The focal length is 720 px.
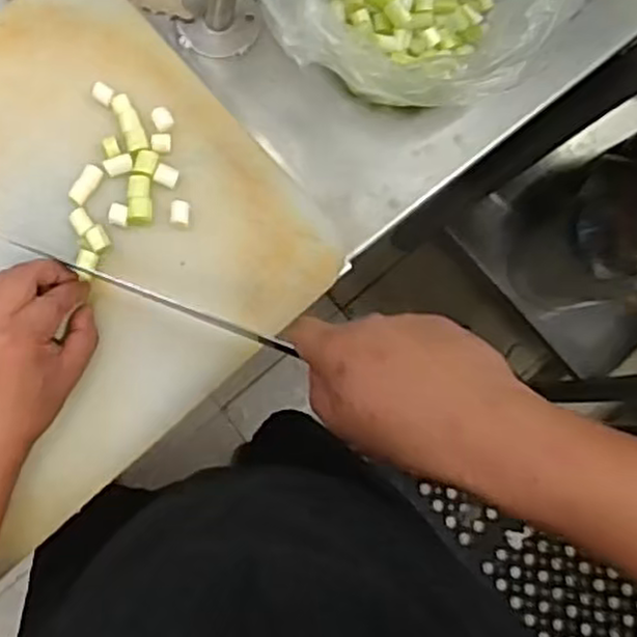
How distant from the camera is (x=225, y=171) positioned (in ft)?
1.77

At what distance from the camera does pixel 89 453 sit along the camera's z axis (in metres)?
0.50

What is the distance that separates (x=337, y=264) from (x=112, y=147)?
7.57 inches

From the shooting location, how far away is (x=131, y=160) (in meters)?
0.52

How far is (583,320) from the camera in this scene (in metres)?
1.26

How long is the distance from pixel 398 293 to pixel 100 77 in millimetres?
1005

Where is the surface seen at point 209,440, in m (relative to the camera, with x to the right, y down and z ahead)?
(-0.209, 0.207, 1.341)

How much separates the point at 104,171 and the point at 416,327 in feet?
0.84

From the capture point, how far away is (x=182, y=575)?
0.31 metres

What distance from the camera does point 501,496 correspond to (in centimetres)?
38.4

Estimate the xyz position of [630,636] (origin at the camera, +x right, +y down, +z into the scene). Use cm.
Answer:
(15.4, 15.9, 46.3)

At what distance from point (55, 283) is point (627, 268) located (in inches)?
33.81

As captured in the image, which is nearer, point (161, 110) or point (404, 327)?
point (404, 327)

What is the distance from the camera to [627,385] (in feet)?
5.07

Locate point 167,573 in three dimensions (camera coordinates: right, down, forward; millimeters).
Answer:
(-64, 99, 305)

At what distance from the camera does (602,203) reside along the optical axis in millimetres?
1071

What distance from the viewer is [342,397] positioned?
0.41 metres

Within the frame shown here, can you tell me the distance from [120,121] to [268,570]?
350 millimetres

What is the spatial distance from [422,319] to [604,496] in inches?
4.59
